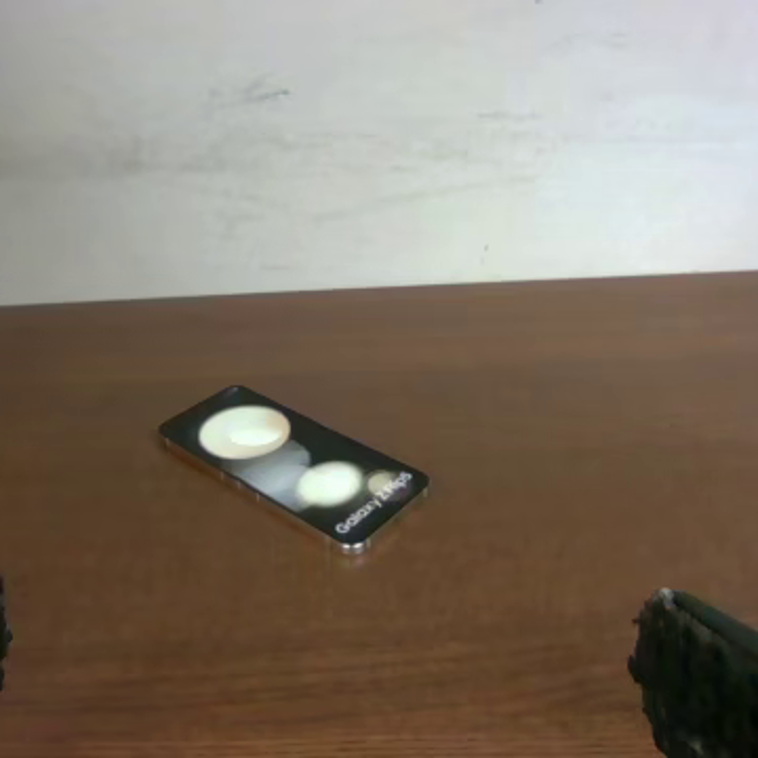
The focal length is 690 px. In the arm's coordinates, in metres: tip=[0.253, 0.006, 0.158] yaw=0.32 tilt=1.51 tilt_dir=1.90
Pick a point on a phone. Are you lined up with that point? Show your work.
Phone: pixel (325, 476)
Going straight down, the gripper lands: below the image
Gap right in the image ≈ -0.016 m
Gap up in the image ≈ 0.239 m
Image right, in the arm's axes = (cos(yaw), sin(yaw)) = (cos(0.32), sin(0.32)) = (0.949, 0.315)
Image up, in the arm's axes = (-sin(yaw), cos(yaw)) = (-0.315, 0.949)
Move = gap right * image right + gap up * image up = -0.016 * (0.949, 0.315) + 0.239 * (-0.315, 0.949) = (-0.090, 0.222) m
Target = tip + move = (0.253, 0.006) + (-0.090, 0.222) = (0.163, 0.228) m
Distance to move = sqrt((-0.090)^2 + 0.222^2) = 0.240 m
Lined up (within 0.02 m)? 0.240 >= 0.02, so no
